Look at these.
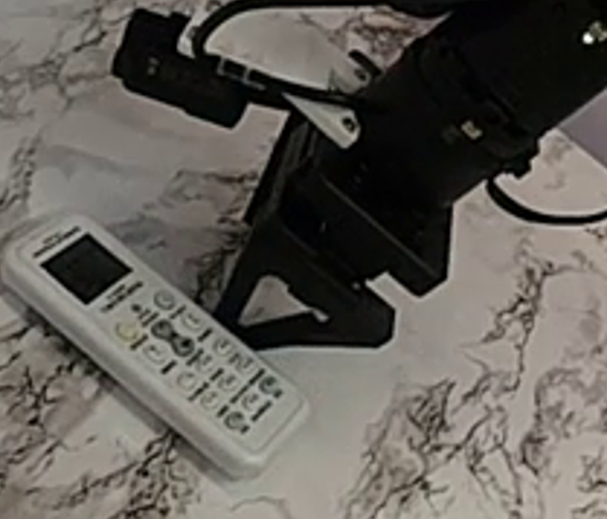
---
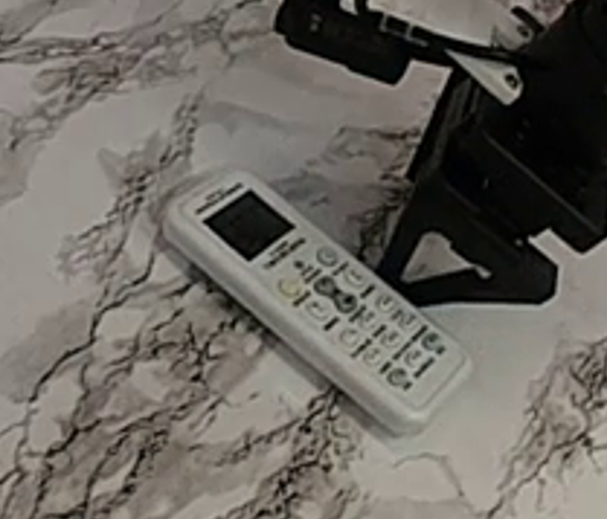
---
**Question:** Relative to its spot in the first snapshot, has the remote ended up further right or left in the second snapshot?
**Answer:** right

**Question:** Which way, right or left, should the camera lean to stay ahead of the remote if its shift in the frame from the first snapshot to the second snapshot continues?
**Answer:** right

